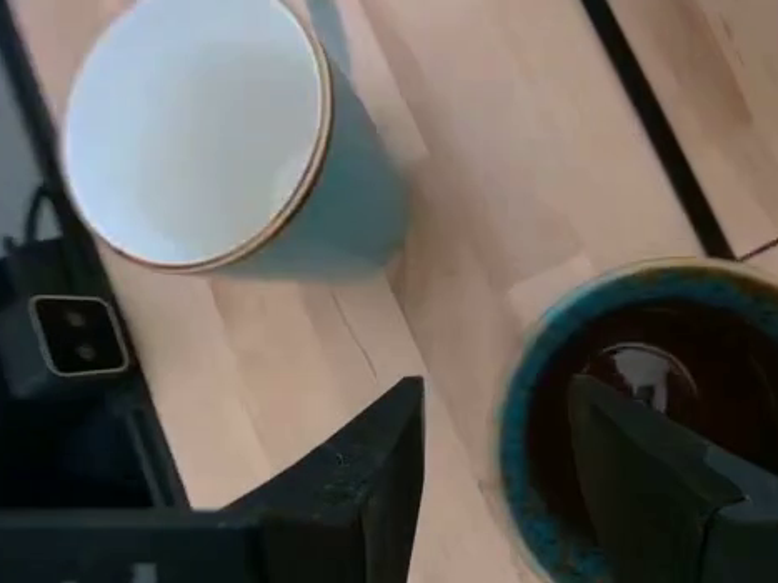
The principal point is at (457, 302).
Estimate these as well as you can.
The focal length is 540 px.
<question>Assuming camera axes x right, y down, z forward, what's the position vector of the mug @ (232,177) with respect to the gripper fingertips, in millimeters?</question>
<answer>(-76, -56, 51)</answer>
